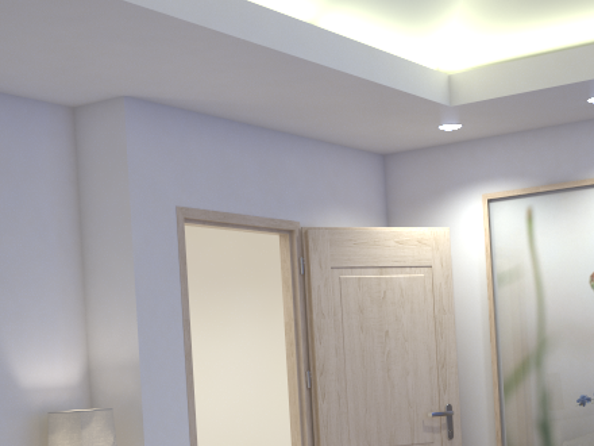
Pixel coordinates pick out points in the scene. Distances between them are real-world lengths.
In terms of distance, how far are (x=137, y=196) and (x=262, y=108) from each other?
0.77 metres

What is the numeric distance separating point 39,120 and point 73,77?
0.41 meters

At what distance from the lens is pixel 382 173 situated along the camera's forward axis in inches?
272

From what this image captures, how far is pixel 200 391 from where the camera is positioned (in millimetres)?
7607

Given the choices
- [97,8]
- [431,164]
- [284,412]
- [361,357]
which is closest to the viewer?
[97,8]

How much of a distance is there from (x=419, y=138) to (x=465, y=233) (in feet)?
1.90

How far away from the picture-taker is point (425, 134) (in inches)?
252

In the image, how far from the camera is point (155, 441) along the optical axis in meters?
5.10

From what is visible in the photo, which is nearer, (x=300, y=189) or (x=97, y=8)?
(x=97, y=8)

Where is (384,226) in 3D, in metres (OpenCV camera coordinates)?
(0.50, 0.02, 6.84)

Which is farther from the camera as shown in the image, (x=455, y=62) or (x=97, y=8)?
(x=455, y=62)

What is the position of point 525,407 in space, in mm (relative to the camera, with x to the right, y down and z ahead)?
(1223, 979, 6277)

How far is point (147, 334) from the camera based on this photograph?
5153 mm

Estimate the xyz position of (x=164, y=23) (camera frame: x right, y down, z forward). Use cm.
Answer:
(-45, -67, 424)

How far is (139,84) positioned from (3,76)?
546 millimetres

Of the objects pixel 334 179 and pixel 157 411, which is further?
pixel 334 179

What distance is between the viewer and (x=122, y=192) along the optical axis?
5.20 metres

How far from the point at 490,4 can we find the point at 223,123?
4.41 ft

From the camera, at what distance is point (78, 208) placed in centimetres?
535

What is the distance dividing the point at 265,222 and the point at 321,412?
3.30 ft

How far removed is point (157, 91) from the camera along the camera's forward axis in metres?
5.18

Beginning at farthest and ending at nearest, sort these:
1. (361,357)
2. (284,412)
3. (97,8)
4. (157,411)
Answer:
(284,412) → (361,357) → (157,411) → (97,8)

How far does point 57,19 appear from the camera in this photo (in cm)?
415
